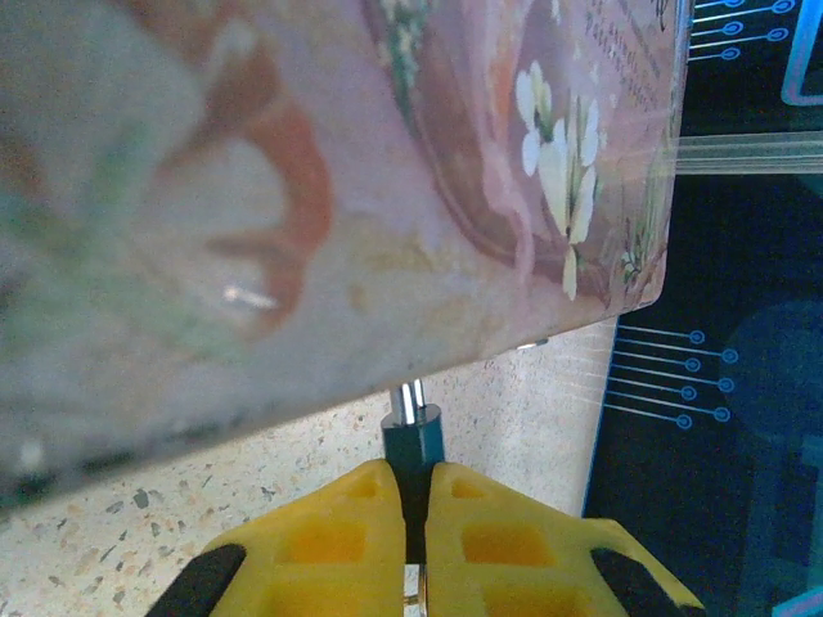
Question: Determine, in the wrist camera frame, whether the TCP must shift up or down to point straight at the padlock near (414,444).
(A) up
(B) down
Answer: (A) up

